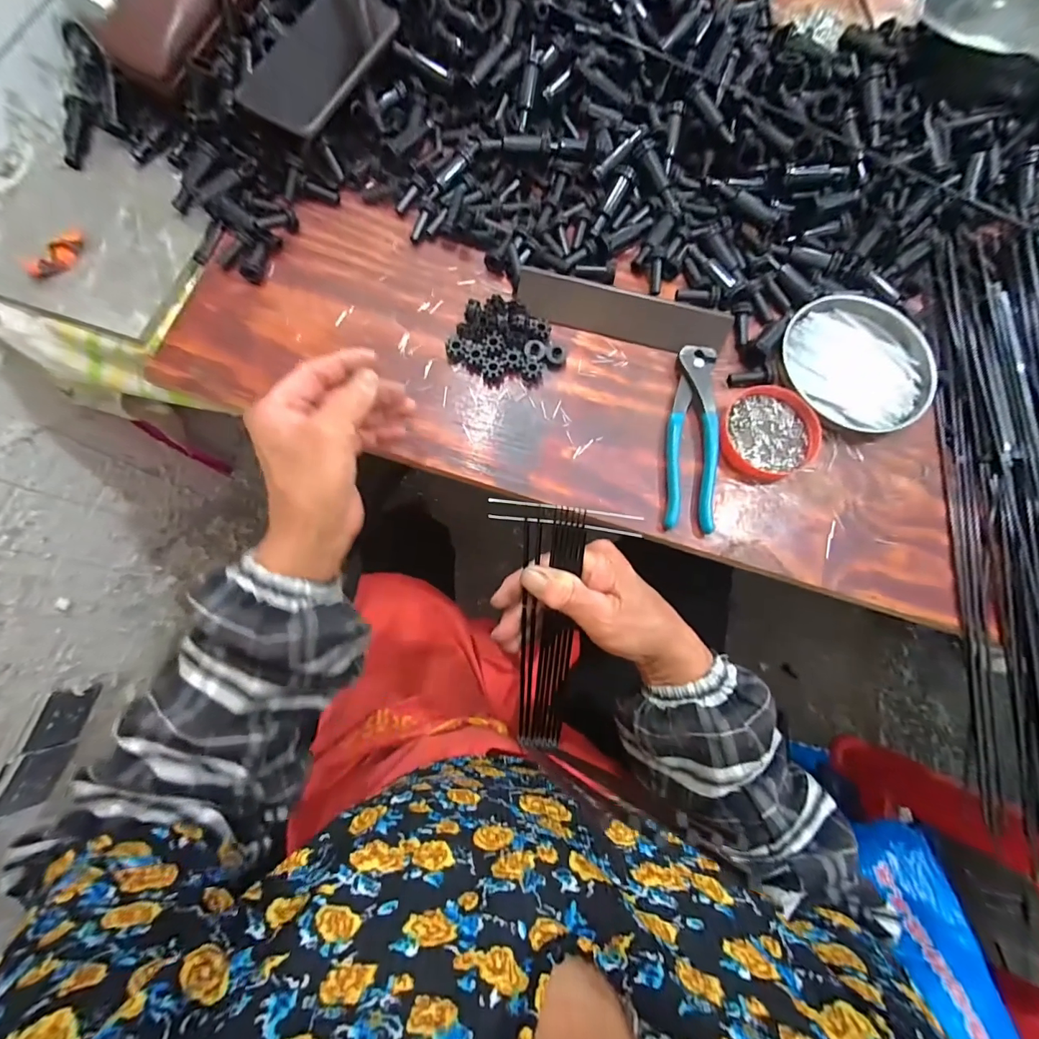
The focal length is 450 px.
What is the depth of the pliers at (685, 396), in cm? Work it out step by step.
Opposite edges: (706, 347), (700, 532)
Actual span parallel to the image plane ~ 15.6 cm
Span in pixels = sqrt((706 - 700)**2 + (532 - 347)**2) = 185 px
Depth = focal length * actual span / span in pixels = 450 * 15.6 / 185 = 37.9 cm
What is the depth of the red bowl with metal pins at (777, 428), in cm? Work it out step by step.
Opposite edges: (720, 434), (823, 434)
Actual span parallel to the image plane ~ 8.8 cm
Span in pixels = 823 - 720 = 103 px
Depth = focal length * actual span / span in pixels = 450 * 8.8 / 103 = 38.4 cm
